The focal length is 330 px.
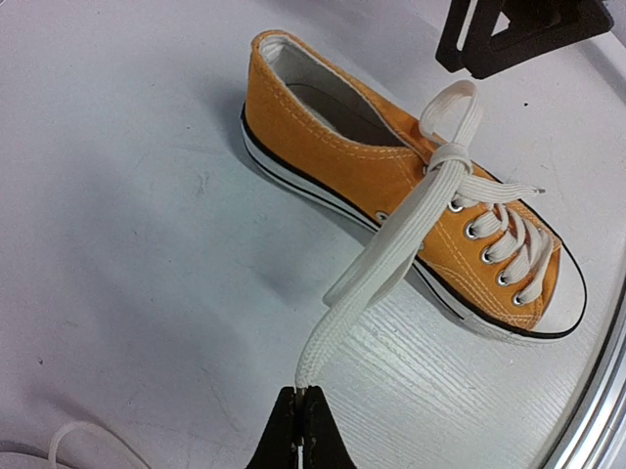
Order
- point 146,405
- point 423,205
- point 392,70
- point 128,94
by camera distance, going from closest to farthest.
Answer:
point 423,205
point 146,405
point 128,94
point 392,70

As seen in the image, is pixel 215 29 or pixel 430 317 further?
pixel 215 29

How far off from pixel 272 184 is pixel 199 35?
0.451ft

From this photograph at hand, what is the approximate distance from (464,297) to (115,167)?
0.723 feet

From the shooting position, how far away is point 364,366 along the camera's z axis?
177 millimetres

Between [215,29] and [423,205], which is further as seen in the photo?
[215,29]

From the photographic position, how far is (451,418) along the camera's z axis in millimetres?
173

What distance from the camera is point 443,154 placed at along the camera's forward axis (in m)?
0.127

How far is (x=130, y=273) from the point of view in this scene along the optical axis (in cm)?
17.5

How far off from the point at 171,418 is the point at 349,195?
15.8cm

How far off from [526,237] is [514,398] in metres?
0.119

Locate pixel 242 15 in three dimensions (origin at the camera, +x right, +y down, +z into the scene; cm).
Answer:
(-5.0, -17.0, 22.5)

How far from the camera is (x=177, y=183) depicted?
190 millimetres

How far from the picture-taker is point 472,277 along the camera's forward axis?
0.148m

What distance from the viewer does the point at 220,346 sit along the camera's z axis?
172 millimetres

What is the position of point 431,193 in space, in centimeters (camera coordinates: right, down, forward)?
(4.8, -1.3, 11.9)

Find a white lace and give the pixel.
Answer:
(391,254)

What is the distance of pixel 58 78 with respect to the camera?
199 mm
